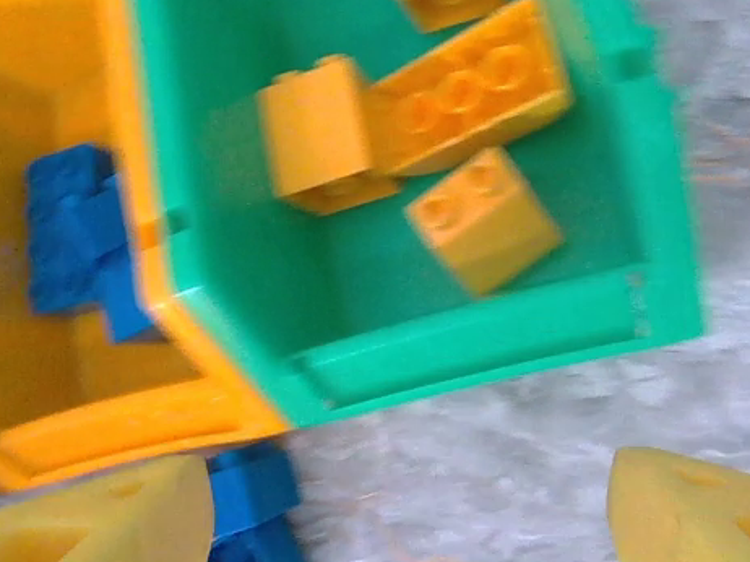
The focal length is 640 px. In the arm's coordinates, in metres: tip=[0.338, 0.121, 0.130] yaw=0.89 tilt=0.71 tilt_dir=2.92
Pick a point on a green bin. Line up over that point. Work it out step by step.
Green bin: pixel (466, 348)
Spot straight below the gripper: (541, 416)
Offset right in the picture ≈ -0.013 m
Offset up in the picture ≈ 0.021 m
Picture right, in the arm's axes = (cos(yaw), sin(yaw)) = (cos(0.89), sin(0.89)) = (0.629, 0.777)
Picture up, in the arm's axes = (-sin(yaw), cos(yaw)) = (-0.777, 0.629)
Move = offset right × picture right + offset up × picture up = -0.013 × (0.629, 0.777) + 0.021 × (-0.777, 0.629) = (-0.024, 0.003) m
Target = tip + move = (0.338, 0.121) + (-0.024, 0.003) = (0.314, 0.124) m
Length of the move = √((-0.024)² + 0.003²) = 0.024 m
Lined up already (within 0.02 m)? 0.024 ≥ 0.02, so no
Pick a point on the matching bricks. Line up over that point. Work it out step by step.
Matching bricks: pixel (450, 96)
Spot straight below the gripper: (541, 416)
Offset right in the picture ≈ -0.018 m
Offset up in the picture ≈ 0.099 m
Picture right, in the arm's axes = (cos(yaw), sin(yaw)) = (cos(0.89), sin(0.89)) = (0.629, 0.777)
Picture up, in the arm's axes = (-sin(yaw), cos(yaw)) = (-0.777, 0.629)
Move = offset right × picture right + offset up × picture up = -0.018 × (0.629, 0.777) + 0.099 × (-0.777, 0.629) = (-0.088, 0.048) m
Target = tip + move = (0.338, 0.121) + (-0.088, 0.048) = (0.250, 0.169) m
Length of the move = √((-0.088)² + 0.048²) = 0.100 m
Lined up already (within 0.02 m)? 0.100 ≥ 0.02, so no
